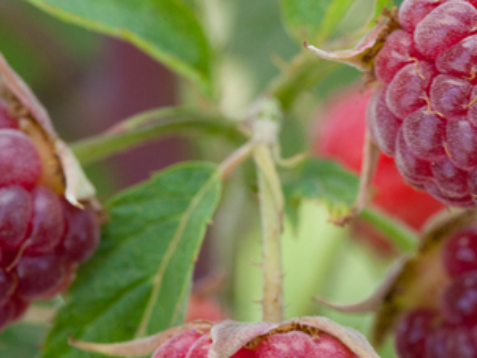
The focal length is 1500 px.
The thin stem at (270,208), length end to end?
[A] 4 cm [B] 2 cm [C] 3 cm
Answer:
B
